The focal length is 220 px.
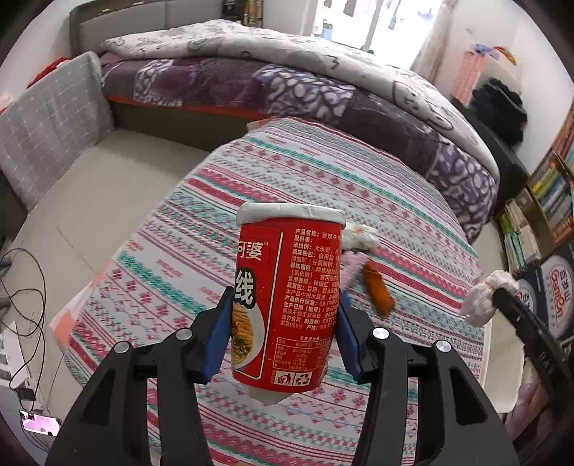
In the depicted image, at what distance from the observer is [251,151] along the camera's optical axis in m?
0.393

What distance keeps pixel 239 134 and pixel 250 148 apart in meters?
0.293

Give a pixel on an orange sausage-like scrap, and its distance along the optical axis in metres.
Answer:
(376, 290), 0.267 metres

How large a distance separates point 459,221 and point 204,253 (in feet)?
2.128

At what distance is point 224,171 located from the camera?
358mm

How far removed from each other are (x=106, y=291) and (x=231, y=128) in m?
0.585

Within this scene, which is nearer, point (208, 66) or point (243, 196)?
point (243, 196)

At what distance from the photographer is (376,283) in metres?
0.270

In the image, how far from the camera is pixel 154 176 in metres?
0.687

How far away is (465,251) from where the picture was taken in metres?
0.352

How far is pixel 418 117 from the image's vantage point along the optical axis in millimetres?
463

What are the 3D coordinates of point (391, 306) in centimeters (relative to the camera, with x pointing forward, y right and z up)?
(25.3, 14.2, -9.0)

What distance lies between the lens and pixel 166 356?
2.40 inches

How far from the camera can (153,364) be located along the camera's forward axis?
61 mm

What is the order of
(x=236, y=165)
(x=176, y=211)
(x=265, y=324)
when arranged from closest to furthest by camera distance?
1. (x=265, y=324)
2. (x=176, y=211)
3. (x=236, y=165)

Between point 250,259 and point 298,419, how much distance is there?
0.210m

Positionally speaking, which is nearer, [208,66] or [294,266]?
[294,266]

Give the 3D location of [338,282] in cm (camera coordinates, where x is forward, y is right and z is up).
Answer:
(9.8, 2.6, -2.1)
